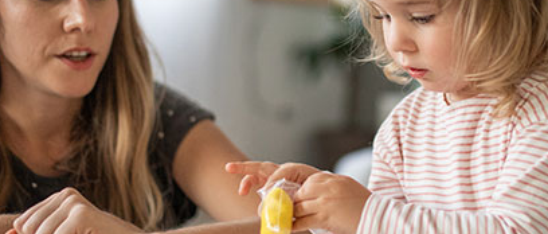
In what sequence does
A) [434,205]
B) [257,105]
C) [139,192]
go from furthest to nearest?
1. [257,105]
2. [139,192]
3. [434,205]

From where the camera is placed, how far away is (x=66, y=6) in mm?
1340

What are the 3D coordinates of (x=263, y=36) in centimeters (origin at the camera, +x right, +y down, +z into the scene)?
(-5, -40, 424)

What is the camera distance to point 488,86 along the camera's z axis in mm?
962

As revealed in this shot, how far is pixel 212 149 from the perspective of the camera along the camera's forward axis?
4.79ft

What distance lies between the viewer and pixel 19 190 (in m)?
1.38

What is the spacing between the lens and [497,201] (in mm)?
892

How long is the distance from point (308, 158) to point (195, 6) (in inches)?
51.1

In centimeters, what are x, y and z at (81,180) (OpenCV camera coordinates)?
(-32, 11, 142)

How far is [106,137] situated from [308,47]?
3.05 meters

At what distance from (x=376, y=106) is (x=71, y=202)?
3.91 m

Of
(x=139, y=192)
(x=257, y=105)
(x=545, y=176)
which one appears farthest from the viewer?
(x=257, y=105)

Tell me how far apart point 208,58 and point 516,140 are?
2941mm

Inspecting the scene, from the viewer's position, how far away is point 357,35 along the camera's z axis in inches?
52.2

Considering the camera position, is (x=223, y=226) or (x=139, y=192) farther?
(x=139, y=192)

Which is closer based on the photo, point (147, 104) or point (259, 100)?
point (147, 104)

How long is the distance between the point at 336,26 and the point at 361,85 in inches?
18.7

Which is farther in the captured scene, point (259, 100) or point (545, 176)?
point (259, 100)

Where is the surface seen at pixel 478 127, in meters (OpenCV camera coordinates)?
(0.25, 0.01, 1.02)

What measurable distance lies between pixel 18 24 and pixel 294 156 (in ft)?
10.6

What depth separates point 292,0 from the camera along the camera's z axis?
14.6 ft

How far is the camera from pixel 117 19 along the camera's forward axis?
1.47 meters

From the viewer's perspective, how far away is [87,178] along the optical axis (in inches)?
56.1
